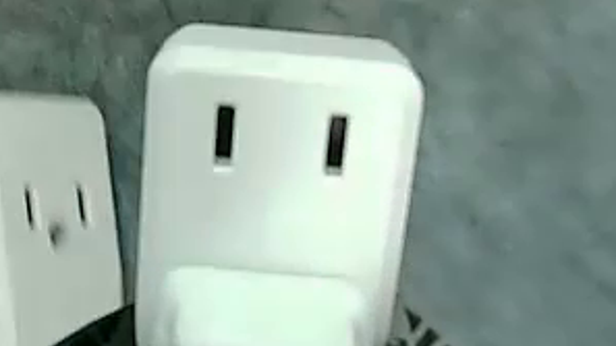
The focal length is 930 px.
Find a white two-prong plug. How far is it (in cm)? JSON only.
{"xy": [281, 135], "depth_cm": 10.3}
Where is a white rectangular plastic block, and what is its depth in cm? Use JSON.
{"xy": [17, 177], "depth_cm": 15.1}
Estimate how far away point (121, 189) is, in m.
0.169
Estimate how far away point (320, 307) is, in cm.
10.5
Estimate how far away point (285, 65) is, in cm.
10.0
